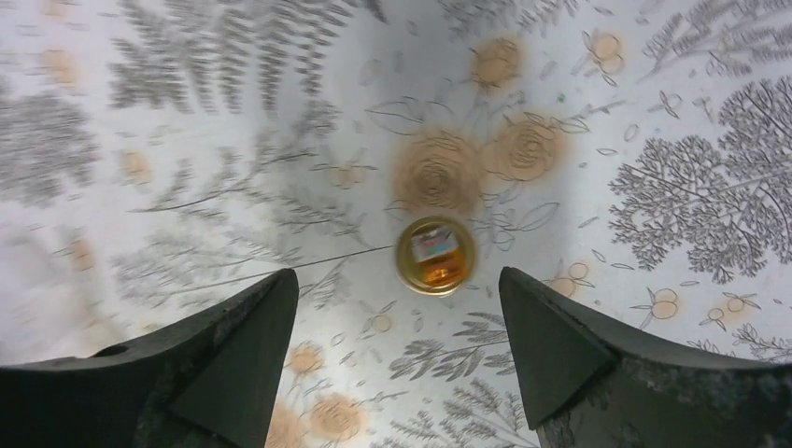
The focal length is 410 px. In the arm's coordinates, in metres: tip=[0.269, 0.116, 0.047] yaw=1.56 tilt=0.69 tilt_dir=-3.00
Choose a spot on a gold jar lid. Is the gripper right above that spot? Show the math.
Gold jar lid: pixel (411, 268)
Where the gripper would land: (410, 248)
Error right in the picture ≈ 0.000 m
Error up in the picture ≈ -0.009 m
Picture right, in the arm's axes = (cos(yaw), sin(yaw)) = (cos(1.56), sin(1.56)) = (0.011, 1.000)
Picture up, in the arm's axes = (-sin(yaw), cos(yaw)) = (-1.000, 0.011)
Move = error right · picture right + error up · picture up = 0.000 · (0.011, 1.000) + (-0.009) · (-1.000, 0.011) = (0.009, 0.000) m
Goal = tip + move = (0.269, 0.116) + (0.009, 0.000) = (0.278, 0.116) m
Distance to move = √(0.009² + 0.000²) = 0.009 m
Lined up (within 0.02 m)? 0.009 < 0.02, so yes
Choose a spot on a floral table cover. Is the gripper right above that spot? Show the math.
Floral table cover: pixel (237, 133)
Where the gripper would land: (410, 248)
Error right in the picture ≈ -0.084 m
Error up in the picture ≈ 0.055 m
Picture right, in the arm's axes = (cos(yaw), sin(yaw)) = (cos(1.56), sin(1.56)) = (0.011, 1.000)
Picture up, in the arm's axes = (-sin(yaw), cos(yaw)) = (-1.000, 0.011)
Move = error right · picture right + error up · picture up = -0.084 · (0.011, 1.000) + 0.055 · (-1.000, 0.011) = (-0.056, -0.083) m
Goal = tip + move = (0.269, 0.116) + (-0.056, -0.083) = (0.213, 0.033) m
Distance to move = √((-0.056)² + (-0.083)²) = 0.100 m
Lined up (within 0.02 m)? 0.100 ≥ 0.02, so no
